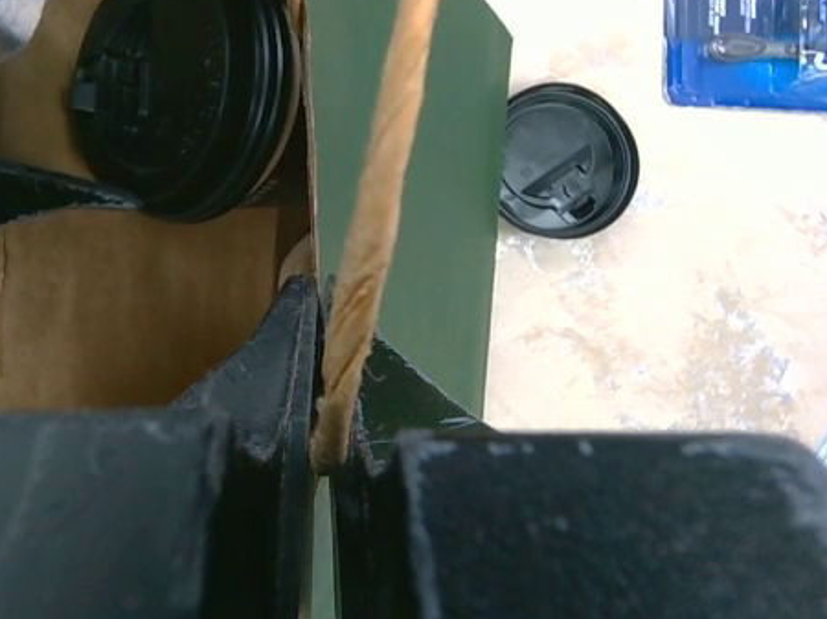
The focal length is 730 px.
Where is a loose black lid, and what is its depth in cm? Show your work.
Location: (565, 160)
Edges: (563, 239), (578, 86)
Size in pixels = √((578 − 563)² + (239 − 86)²) = 154 px
Physical size ≈ 9.2 cm
Depth = focal length × physical size ÷ size in pixels = 730 × 9.2 ÷ 154 = 43.6 cm
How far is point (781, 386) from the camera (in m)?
0.47
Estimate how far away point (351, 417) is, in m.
0.08
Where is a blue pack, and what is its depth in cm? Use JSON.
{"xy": [783, 30], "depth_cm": 46.7}
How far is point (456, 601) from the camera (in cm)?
2.9
